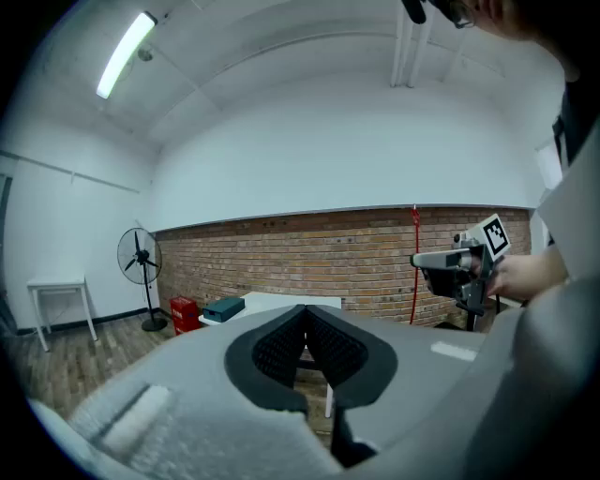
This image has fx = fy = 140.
Q: In the actual world, the surface at (412,301) is how far from the surface at (299,123)?
A: 70.8 in.
Q: Measured from the camera, is the surface at (299,123) farther than the surface at (412,301)? Answer yes or no.
A: Yes.
Q: Guess how far the surface at (380,233) is from the lens.
A: 39.7 in.
